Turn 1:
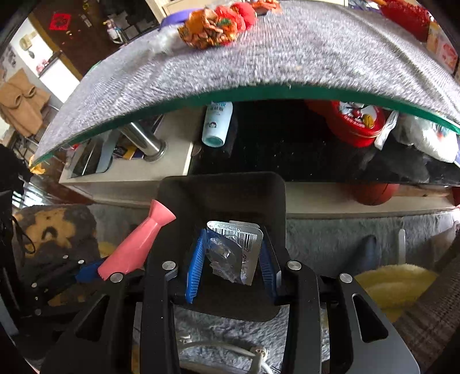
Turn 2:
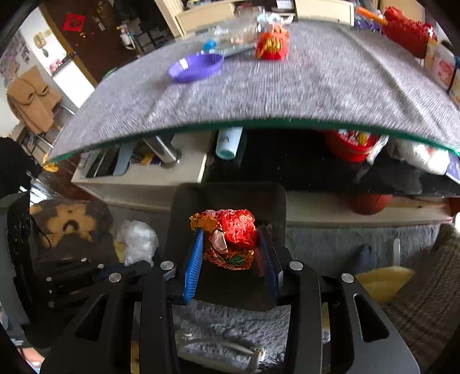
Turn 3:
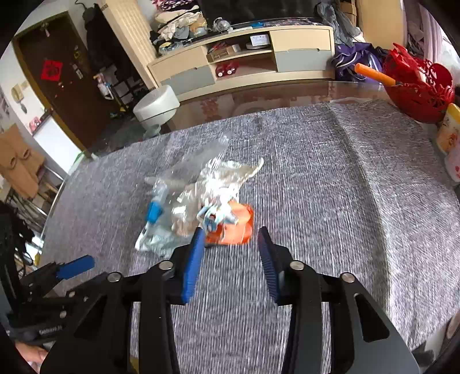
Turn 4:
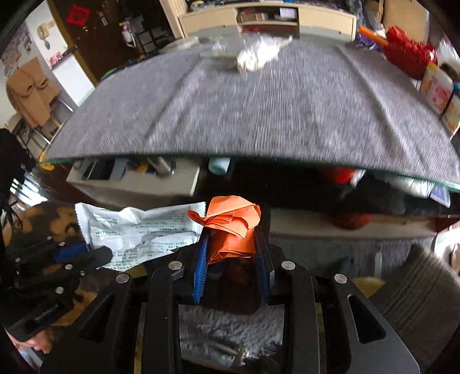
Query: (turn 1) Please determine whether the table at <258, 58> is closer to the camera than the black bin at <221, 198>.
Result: Yes
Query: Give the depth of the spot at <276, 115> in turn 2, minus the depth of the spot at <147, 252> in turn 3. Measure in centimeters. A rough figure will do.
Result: -8 cm
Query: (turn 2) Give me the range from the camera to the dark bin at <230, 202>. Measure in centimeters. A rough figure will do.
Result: Approximately 28 cm
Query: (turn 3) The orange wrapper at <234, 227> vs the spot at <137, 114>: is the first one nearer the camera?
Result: Yes
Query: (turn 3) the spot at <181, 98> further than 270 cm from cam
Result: No
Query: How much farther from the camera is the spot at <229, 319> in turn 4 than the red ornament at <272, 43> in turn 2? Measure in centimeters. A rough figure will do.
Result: 24 cm
